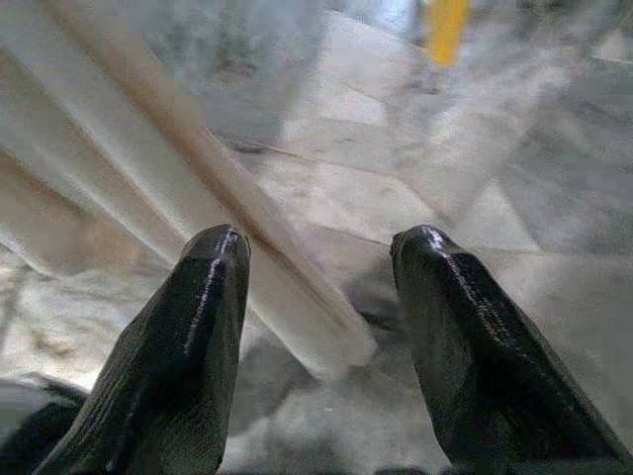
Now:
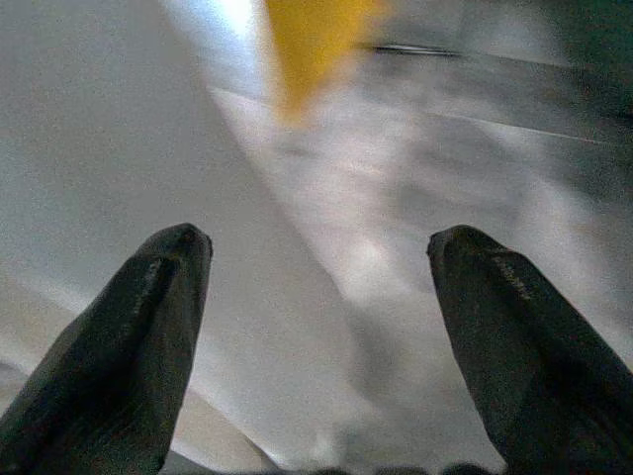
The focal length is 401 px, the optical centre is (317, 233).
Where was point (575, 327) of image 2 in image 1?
on the gripper
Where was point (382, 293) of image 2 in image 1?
[495, 241]
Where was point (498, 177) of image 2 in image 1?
out of view
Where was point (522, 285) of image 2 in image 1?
on the gripper
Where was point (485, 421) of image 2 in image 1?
on the gripper
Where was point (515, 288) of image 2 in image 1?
on the gripper
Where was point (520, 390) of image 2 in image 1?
on the gripper
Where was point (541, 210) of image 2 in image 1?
out of view
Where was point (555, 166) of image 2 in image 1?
out of view
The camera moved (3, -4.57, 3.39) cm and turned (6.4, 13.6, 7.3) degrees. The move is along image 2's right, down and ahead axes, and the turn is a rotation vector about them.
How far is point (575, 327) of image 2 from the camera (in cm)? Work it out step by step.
Same point in image 1: it moves with the camera, so can't triangulate
Depth ≈ 6.2 cm
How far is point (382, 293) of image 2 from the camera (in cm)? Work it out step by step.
Same point in image 1: (495, 241)
Lens distortion: small
With the camera's turn undone = (495, 241) rotated by (-6.4, -13.6, -7.3) degrees = (393, 269)
Parallax in y = 269 - 293 = -24 px
Pixels from centre = 269 - 233 = 36 px
Depth = (focal length × move down - pixels from centre × move ahead) / parallax = (401 × (-4.57) - 36 × 3.39) / (-24) = (-1832.57 - 122.04) / (-24) = -1954.61 / (-24) = 81.4 cm
